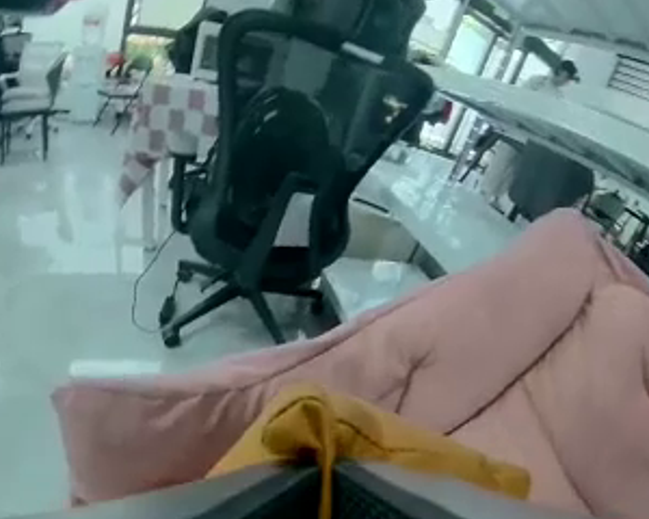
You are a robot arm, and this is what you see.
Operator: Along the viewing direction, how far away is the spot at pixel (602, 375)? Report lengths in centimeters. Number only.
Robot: 28.9
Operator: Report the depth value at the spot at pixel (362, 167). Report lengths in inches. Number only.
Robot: 34.5
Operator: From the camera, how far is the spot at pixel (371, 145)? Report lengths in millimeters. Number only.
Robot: 823
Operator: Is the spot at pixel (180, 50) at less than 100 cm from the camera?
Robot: Nope.
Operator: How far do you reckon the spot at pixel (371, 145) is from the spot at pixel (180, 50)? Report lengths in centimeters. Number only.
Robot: 153.8
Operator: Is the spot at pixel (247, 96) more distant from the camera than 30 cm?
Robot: Yep.
